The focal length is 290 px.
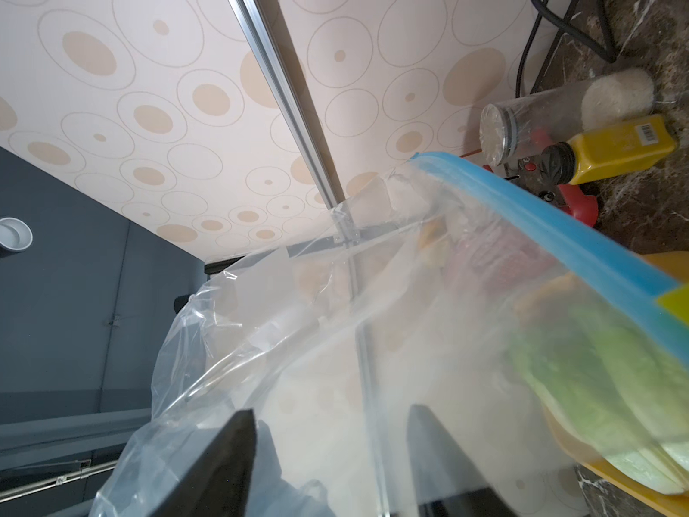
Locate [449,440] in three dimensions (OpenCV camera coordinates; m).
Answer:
(0.027, 0.045, 0.077)

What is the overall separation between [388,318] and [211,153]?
0.57 m

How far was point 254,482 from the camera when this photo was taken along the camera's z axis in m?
0.18

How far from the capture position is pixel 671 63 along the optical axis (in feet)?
0.97

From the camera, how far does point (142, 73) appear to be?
16.62 inches

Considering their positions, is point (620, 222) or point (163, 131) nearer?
point (620, 222)

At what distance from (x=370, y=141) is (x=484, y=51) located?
0.24 m

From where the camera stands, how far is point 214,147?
56.6 centimetres

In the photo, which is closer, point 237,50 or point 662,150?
point 662,150

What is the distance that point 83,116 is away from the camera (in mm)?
465

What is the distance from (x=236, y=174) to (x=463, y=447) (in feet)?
2.11

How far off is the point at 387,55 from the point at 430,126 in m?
0.19

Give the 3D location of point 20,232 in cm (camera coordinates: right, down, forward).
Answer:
(-166.6, -12.5, 140.7)

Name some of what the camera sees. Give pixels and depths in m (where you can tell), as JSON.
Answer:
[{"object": "blue zipper strip", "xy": [546, 224]}, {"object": "yellow bottle", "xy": [618, 147], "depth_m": 0.310}]

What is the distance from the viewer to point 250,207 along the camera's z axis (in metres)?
0.76

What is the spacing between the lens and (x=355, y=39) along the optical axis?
439 mm

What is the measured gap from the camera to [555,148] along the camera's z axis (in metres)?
0.32
